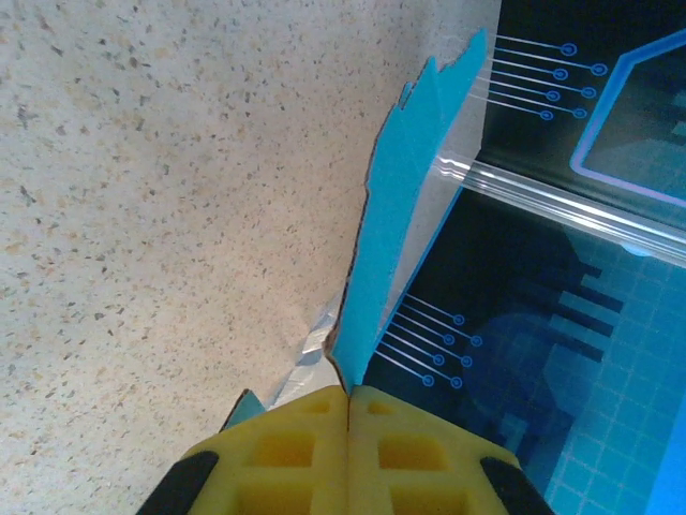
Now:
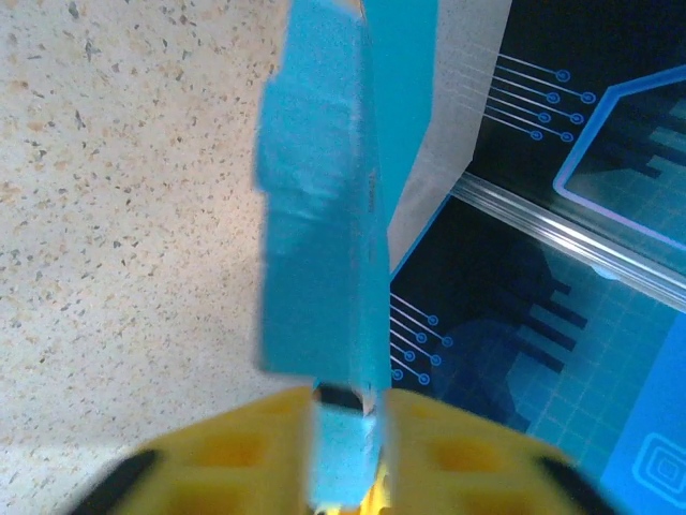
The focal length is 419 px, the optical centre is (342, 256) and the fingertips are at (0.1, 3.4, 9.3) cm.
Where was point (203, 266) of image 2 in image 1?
[203, 316]
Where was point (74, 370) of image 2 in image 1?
[74, 452]
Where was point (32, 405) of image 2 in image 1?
[31, 498]
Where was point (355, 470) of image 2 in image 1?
out of view
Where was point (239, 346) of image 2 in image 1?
[256, 383]
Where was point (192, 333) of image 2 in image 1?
[202, 384]
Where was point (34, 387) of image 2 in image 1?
[30, 481]
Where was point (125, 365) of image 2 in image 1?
[132, 433]
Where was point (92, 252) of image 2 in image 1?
[71, 330]
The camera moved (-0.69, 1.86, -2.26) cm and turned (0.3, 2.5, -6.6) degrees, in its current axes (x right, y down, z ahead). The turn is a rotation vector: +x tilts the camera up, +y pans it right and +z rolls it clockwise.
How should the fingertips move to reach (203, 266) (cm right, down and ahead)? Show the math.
Match in image 1: (203, 316)
Lens distortion: small
Without the rotation = (203, 316) rotated by (-0.3, -2.5, 6.6) degrees = (176, 301)
Parallax in y = 301 - 266 = 35 px
Pixels from centre = 301 - 256 = 45 px
Depth = (focal length · move down - pixels from centre · move ahead) / parallax = (419 · 1.86 - 45 · (-2.26)) / 35 = (779.34 - (-101.7)) / 35 = 881.04 / 35 = 25.2 cm
Right of the camera = (x - centre x) · depth / focal length = (203 - 342) · 25.2 / 419 = -8.4 cm
Down from the camera = (y - centre y) · depth / focal length = (266 - 256) · 25.2 / 419 = 0.6 cm
Offset = (right, down, depth) - fingertips = (-8.4, 0.6, 25.2) - (0.1, 3.4, 9.3) = (-8.5, -2.8, 15.9) cm
If I closed now, would that point be between the fingertips? no
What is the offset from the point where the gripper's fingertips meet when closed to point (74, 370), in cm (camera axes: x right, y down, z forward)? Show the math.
Match in image 1: (74, 452)
Lens distortion: small
Without the rotation = (74, 452) rotated by (-0.3, -2.5, 6.6) degrees = (25, 427)
Parallax in y = 427 - 370 = 57 px
Pixels from centre = 427 - 256 = 171 px
Depth = (focal length · move down - pixels from centre · move ahead) / parallax = (419 · 1.86 - 171 · (-2.26)) / 57 = (779.34 - (-386.46)) / 57 = 1165.8 / 57 = 20.5 cm
Right of the camera ≈ -13.4 cm
Down from the camera ≈ 5.6 cm
Offset = (right, down, depth) - fingertips = (-13.4, 5.6, 20.5) - (0.1, 3.4, 9.3) = (-13.5, 2.2, 11.2) cm
If I closed now, would that point be between the fingertips? no
